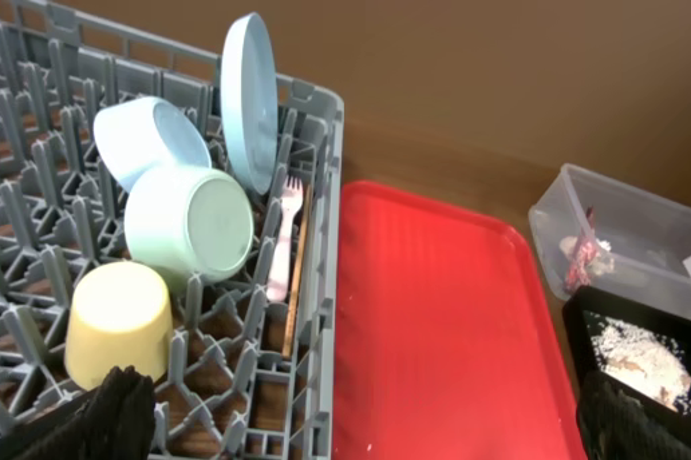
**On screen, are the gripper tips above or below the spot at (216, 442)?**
above

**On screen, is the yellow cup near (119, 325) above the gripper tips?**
yes

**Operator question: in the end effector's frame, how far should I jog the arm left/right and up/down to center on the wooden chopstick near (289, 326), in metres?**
left by 0.074 metres, down by 0.187 metres

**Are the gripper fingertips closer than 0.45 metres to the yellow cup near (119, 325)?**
yes

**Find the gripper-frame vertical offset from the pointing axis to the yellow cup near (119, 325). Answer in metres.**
down by 0.098 metres

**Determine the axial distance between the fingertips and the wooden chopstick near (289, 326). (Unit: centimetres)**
27.1 centimetres

